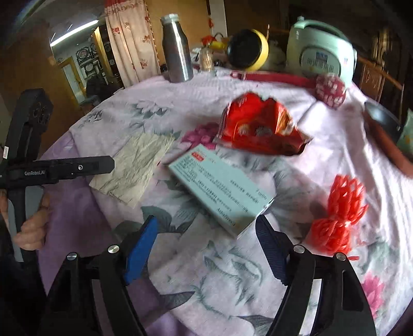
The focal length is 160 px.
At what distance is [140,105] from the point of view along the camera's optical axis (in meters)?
0.307

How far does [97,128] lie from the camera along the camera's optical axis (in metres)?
0.277

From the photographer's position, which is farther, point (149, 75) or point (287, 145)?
point (149, 75)

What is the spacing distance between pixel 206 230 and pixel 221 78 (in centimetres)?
39.5

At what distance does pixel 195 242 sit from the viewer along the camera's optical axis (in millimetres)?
133

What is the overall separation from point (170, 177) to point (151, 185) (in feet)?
0.080

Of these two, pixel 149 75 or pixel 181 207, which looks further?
pixel 149 75

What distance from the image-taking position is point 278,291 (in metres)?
0.097

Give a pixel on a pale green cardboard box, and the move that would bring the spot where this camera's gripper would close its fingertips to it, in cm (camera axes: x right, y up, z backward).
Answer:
(219, 189), offset (1.0, 2.5, -1.7)

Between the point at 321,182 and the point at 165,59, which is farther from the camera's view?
the point at 165,59

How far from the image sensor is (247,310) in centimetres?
9.1

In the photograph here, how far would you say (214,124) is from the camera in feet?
0.745

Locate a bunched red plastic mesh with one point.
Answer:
[338,215]

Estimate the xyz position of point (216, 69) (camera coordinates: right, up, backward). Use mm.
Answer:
(29, 353, -438)

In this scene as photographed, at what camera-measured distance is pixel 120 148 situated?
0.225m

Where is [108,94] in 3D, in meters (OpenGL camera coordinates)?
(-2.289, 1.872, -2.776)

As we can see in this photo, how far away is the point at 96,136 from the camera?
10.16 inches

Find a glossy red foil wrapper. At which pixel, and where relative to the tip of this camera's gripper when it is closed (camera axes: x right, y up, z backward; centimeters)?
[258,129], offset (5.9, 9.3, -4.9)

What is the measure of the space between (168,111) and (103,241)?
241mm

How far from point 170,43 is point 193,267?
0.475 m
